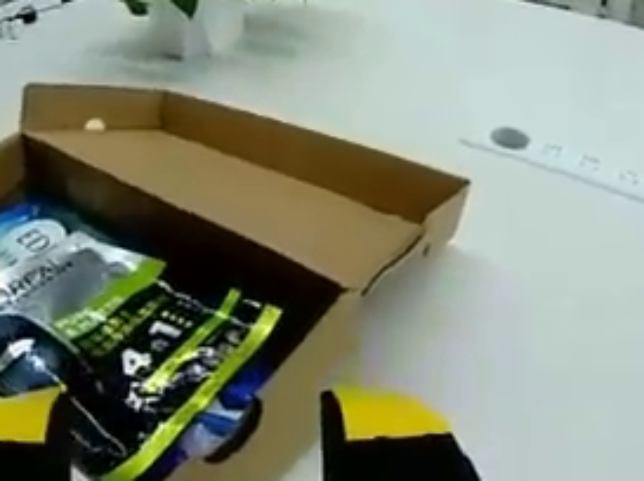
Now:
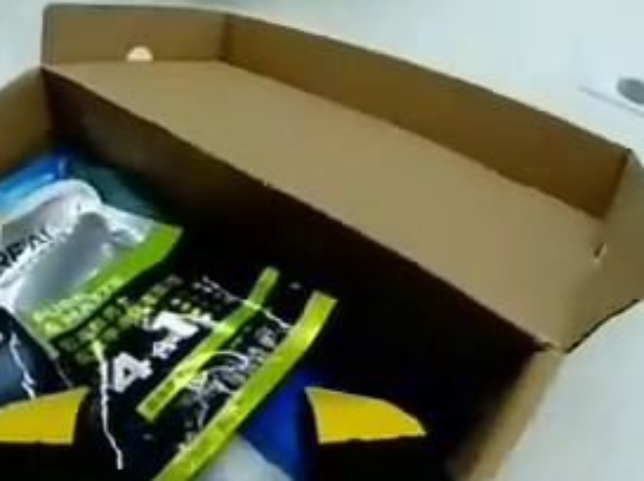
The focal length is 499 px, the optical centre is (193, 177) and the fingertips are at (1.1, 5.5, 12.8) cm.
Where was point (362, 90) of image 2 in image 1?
[268, 151]
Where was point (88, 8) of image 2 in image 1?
[56, 87]
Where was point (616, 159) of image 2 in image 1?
[455, 187]
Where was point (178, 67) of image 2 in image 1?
[124, 134]
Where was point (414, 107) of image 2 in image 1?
[306, 162]
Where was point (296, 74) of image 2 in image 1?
[217, 139]
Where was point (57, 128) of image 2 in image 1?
[30, 179]
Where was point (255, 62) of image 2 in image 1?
[186, 130]
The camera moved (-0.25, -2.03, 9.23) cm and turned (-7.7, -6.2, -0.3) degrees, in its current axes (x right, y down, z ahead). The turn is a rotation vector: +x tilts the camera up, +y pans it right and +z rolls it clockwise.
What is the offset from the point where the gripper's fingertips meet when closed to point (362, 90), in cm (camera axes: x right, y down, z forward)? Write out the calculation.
In image 1: (268, 151)
Lens distortion: too large to triangulate
Depth by eye ≈ 28.8 cm
Right of the camera ≈ 10.2 cm
Down from the camera ≈ -5.3 cm
From the fingertips = (right, down, depth) - fingertips = (10.2, -5.3, 28.8) - (1.1, 5.5, 12.8) = (9.1, -10.8, 16.0) cm
Between the fingers? no
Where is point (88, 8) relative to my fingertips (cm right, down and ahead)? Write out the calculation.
In image 1: (56, 87)
Lens distortion: small
With the camera's turn undone = (56, 87) rotated by (7.7, 6.2, 0.3) degrees = (110, 18)
Parallax in x = 110 - 88 = 22 px
Pixels from centre = 110 - 193 = -83 px
Depth = (focal length × move right - pixels from centre × move ahead) / parallax = (499 × (-0.25) - (-83) × 9.23) / 22 = (-124.75 - (-766.09)) / 22 = 641.34 / 22 = 29.2 cm
Right of the camera ≈ -6.5 cm
Down from the camera ≈ -10.5 cm
From the fingertips = (right, down, depth) - fingertips = (-6.5, -10.5, 29.2) - (1.1, 5.5, 12.8) = (-7.6, -16.0, 16.4) cm
Between the fingers? no
